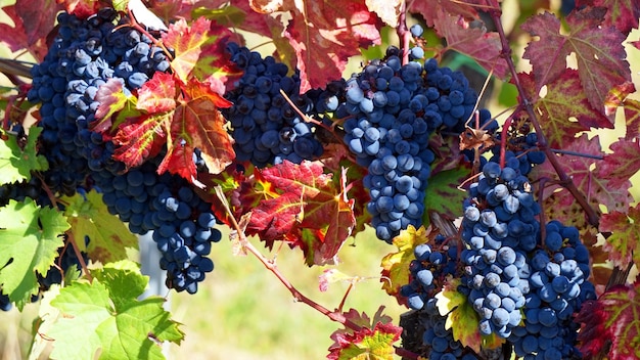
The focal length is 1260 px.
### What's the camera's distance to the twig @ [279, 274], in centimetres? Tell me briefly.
About 102.7 centimeters.

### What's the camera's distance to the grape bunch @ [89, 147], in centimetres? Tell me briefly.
About 104.1 centimeters.

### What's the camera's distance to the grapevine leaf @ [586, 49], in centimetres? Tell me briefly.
About 97.9 centimeters.

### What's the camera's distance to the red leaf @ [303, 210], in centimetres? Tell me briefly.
About 100.2 centimeters.

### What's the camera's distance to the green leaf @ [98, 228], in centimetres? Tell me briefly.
About 117.4 centimeters.

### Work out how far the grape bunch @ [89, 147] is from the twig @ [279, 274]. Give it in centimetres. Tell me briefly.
Around 19.0 centimeters.

